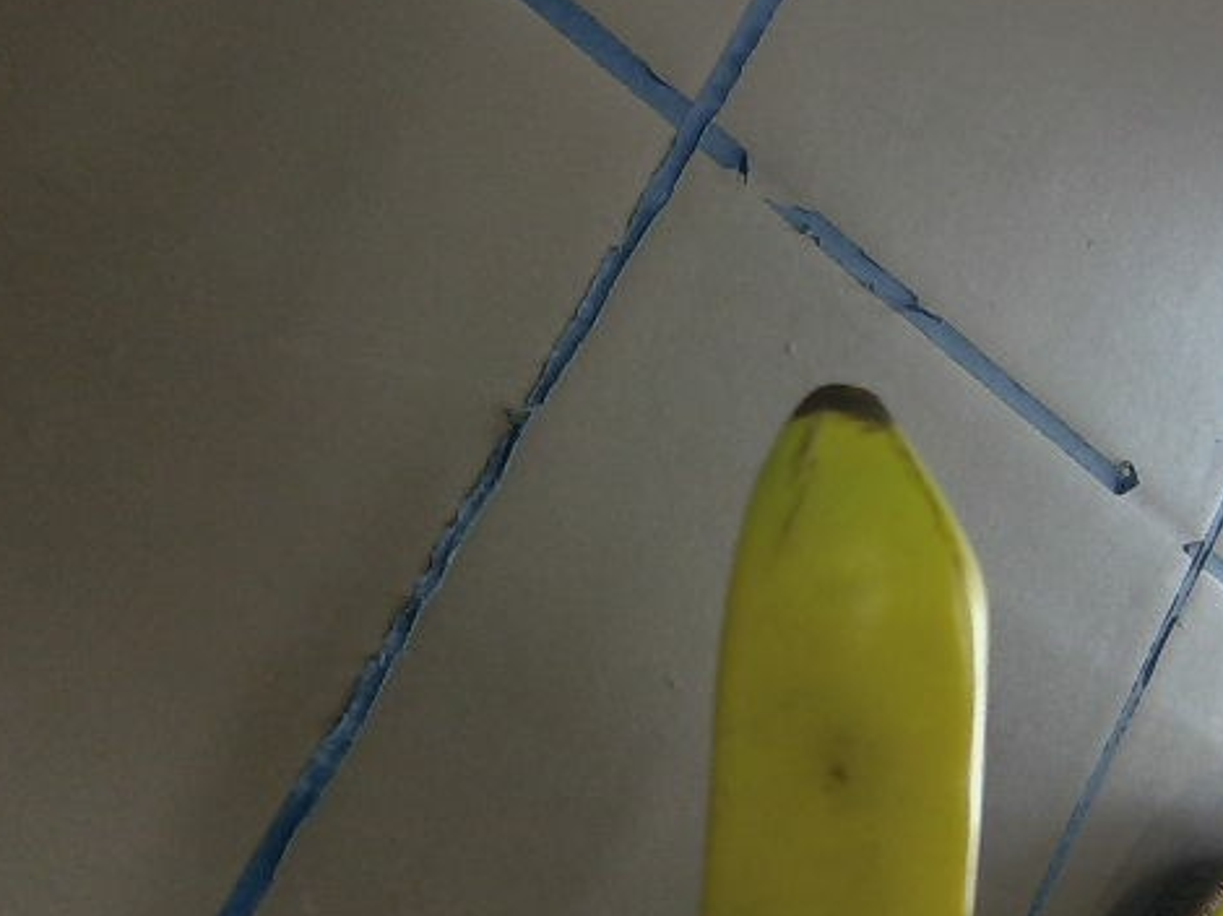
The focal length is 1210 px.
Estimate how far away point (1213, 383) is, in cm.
60.6
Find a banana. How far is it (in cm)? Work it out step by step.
Location: (846, 761)
Endpoints: (719, 670), (981, 687)
Apparent size = √((981 - 719)² + (687 - 670)²) = 263 px
Real size ≈ 2.9 cm
Distance = focal length · real size / apparent size = 1210 · 2.9 / 263 = 13.3 cm
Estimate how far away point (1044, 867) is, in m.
0.597
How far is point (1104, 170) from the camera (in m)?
0.519
